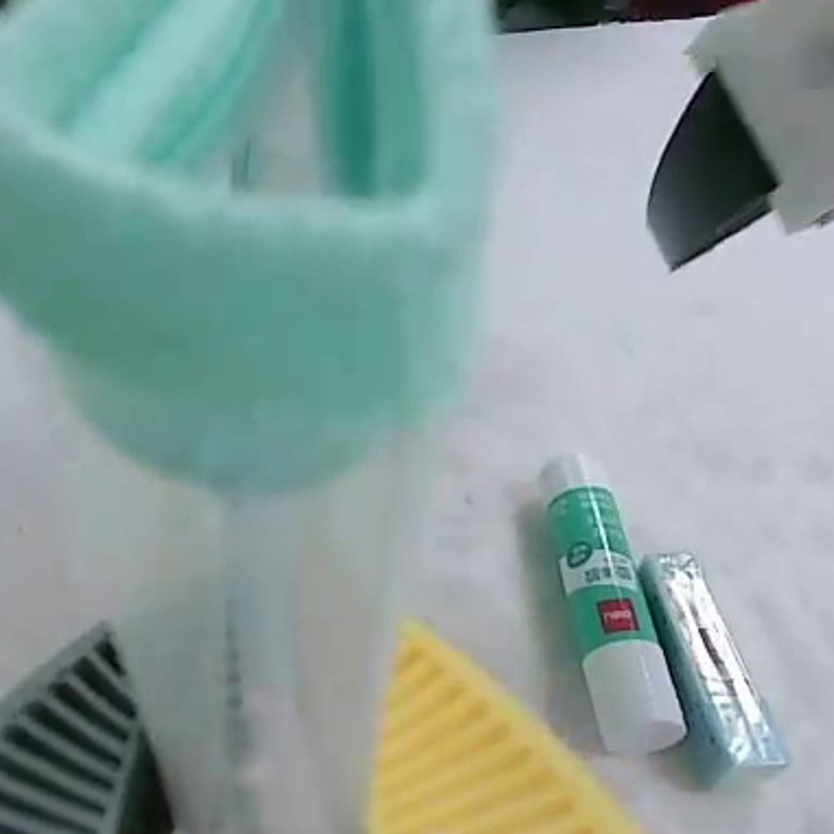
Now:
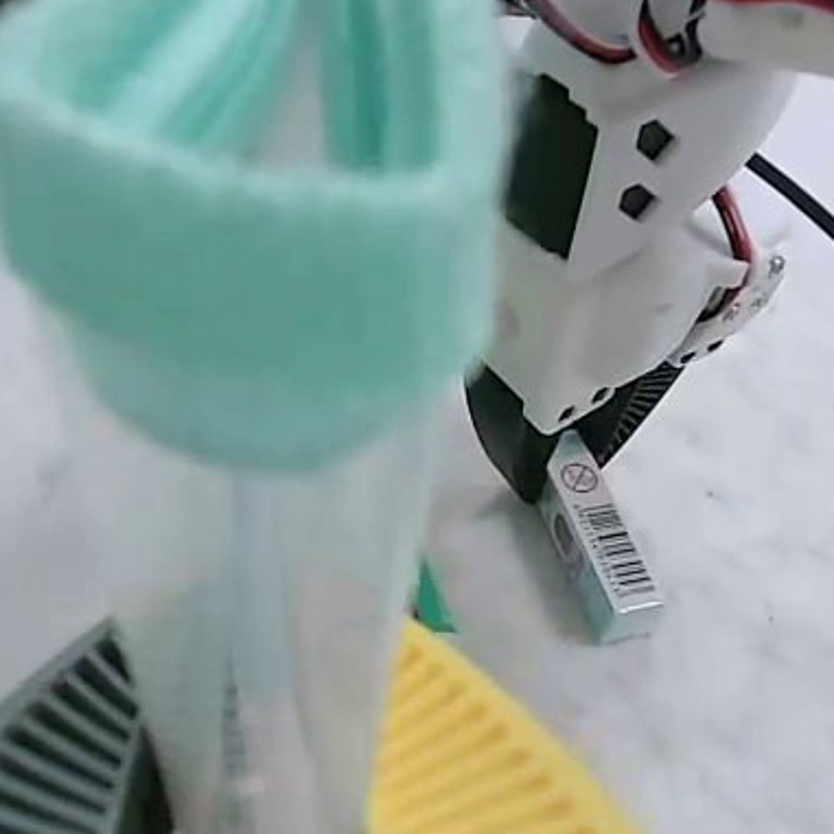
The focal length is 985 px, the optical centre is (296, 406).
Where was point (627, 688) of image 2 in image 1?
[788, 772]
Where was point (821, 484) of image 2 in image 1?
out of view
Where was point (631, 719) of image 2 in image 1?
[788, 804]
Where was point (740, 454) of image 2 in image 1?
out of view
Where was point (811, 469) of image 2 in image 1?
out of view
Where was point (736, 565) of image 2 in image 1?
out of view
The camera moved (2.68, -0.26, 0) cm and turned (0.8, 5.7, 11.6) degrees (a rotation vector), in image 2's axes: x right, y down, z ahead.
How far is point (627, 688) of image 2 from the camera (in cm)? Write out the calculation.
In image 1: (788, 772)
Lens distortion: small
Corrected for the turn = (788, 772) rotated by (-0.8, -5.7, -11.6) degrees = (734, 678)
Disparity in x = 734 − 627 = 107 px
Pixels from centre = 734 − 296 = 438 px
Depth = (focal length × move right − pixels from centre × move ahead) ÷ disparity = (985 × 2.68 − 438 × 0) ÷ 107 = (2639.8 − 0) ÷ 107 = 2639.8 ÷ 107 = 24.7 cm
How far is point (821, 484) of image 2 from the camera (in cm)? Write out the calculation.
In image 1: out of view, so can't triangulate
Depth by eye ≈ 29.4 cm
